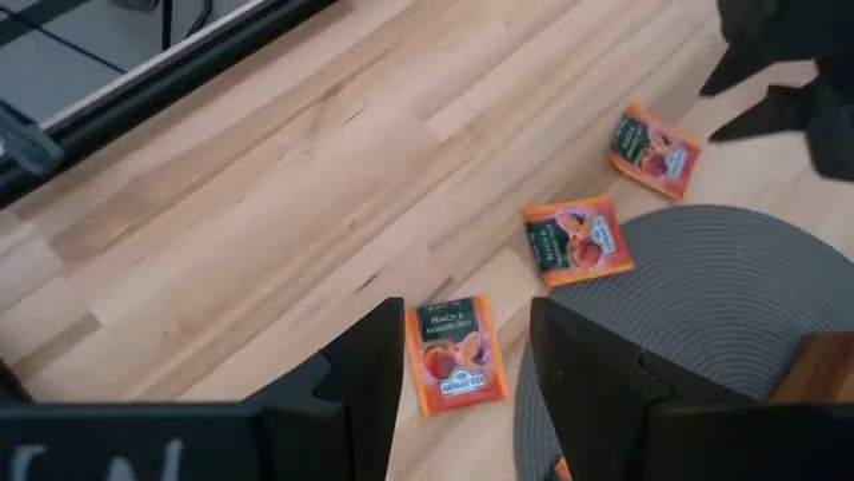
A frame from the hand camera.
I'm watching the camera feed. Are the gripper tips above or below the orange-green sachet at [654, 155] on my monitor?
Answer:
below
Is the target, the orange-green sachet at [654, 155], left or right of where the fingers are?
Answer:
right
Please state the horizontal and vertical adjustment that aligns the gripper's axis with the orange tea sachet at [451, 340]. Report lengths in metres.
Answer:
right: 0.005 metres / down: 0.117 metres
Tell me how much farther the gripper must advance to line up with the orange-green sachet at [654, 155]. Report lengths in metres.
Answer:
0.281 metres
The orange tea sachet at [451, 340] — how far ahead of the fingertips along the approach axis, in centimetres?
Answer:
17.6 centimetres
